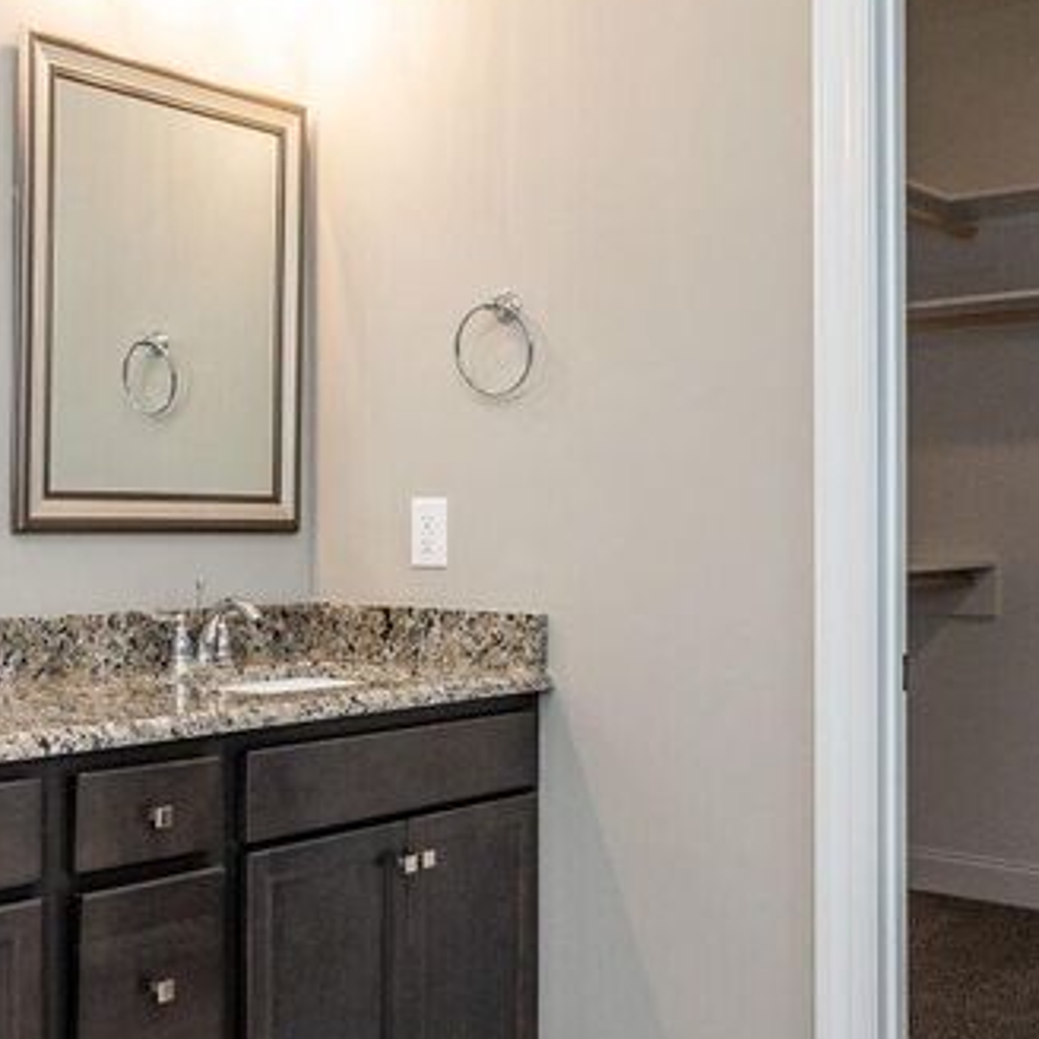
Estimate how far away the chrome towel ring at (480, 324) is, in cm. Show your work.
Edge pixels: (497, 293), (497, 404)
Actual size ≈ 19.8 cm
Size in pixels = 404 - 293 = 111 px
Focal length ≈ 1540 px
Depth = focal length · actual size / size in pixels = 1540 · 19.8 / 111 = 274.7 cm
